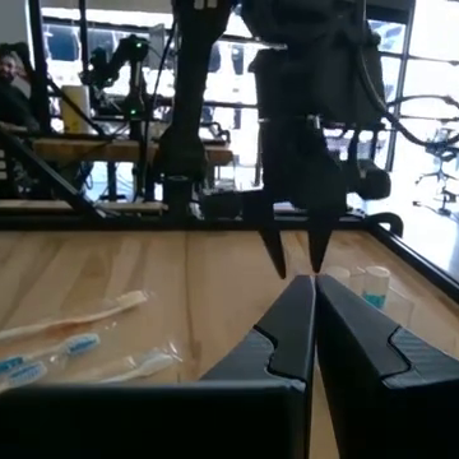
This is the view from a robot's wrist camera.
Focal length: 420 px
From the fingertips, the distance to the toothbrush at (82, 343) comes to 36.1 cm.
